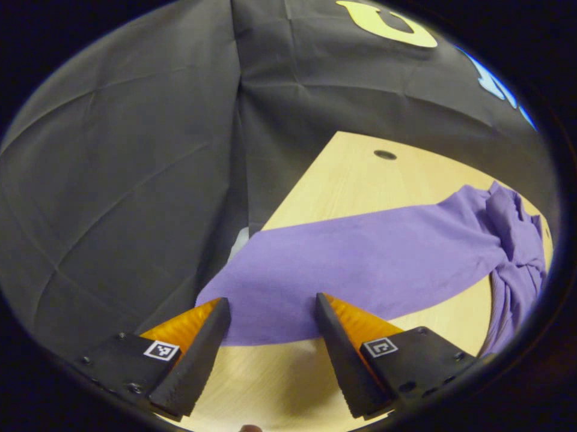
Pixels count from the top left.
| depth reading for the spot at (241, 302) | 5.9 inches |
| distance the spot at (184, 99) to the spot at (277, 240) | 27.3 inches |
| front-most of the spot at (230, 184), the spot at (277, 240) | the spot at (277, 240) |
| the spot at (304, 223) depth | 9.1 inches |
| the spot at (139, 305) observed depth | 18.8 inches |
